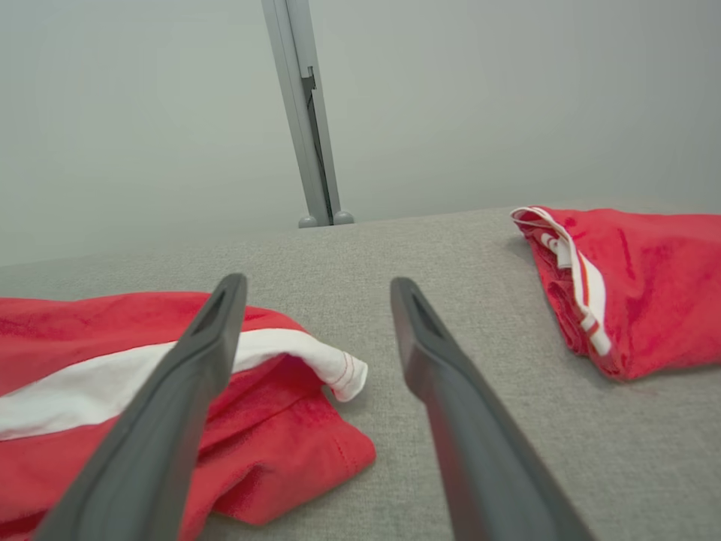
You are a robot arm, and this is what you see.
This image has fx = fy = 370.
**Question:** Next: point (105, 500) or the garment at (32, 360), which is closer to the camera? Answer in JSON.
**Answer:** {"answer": "point (105, 500)"}

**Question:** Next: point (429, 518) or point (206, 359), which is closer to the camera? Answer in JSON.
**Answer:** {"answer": "point (206, 359)"}

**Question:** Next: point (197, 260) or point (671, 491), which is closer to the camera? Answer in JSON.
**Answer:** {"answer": "point (671, 491)"}

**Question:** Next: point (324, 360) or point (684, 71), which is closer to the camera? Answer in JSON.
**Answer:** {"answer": "point (324, 360)"}

